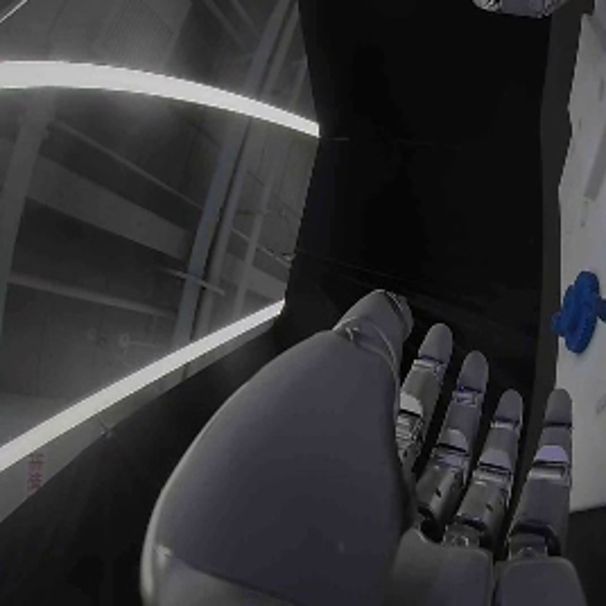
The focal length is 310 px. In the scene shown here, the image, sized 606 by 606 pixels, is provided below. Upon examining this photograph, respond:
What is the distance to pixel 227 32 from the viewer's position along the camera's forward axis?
2258 mm

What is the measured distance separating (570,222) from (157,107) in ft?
8.04

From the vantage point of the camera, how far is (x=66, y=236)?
173.8cm

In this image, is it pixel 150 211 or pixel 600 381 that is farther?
pixel 150 211

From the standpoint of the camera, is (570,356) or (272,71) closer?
(570,356)

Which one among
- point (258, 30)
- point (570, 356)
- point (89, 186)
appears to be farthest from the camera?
point (258, 30)

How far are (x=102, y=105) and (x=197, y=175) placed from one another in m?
0.91

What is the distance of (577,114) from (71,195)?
2.33 m

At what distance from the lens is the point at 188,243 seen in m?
2.53

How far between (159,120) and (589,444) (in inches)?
100.45

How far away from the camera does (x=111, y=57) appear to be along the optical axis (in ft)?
5.40

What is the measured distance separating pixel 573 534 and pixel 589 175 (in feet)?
0.76

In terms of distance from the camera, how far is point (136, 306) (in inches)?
91.81

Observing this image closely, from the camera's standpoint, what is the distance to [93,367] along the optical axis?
215.1 cm

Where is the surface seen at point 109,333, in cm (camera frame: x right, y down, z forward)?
(-155.3, 16.5, 221.1)

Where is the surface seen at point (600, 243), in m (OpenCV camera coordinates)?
(0.237, -0.046, 0.175)

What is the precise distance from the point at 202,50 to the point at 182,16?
0.28 m

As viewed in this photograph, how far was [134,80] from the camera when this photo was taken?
46.96 inches

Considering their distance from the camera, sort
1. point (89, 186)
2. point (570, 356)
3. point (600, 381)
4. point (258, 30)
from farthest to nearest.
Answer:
point (258, 30) → point (89, 186) → point (570, 356) → point (600, 381)

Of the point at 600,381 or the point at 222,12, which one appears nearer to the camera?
the point at 600,381

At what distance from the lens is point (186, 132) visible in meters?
2.24

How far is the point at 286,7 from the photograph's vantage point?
2.21 m

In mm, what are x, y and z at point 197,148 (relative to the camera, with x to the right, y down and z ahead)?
(-868, -1022, 2367)
